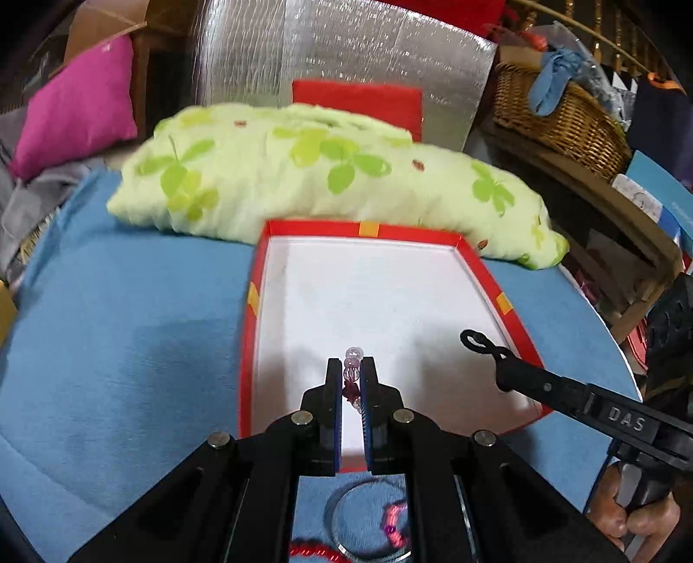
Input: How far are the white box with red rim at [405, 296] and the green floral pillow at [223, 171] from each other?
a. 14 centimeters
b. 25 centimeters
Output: b
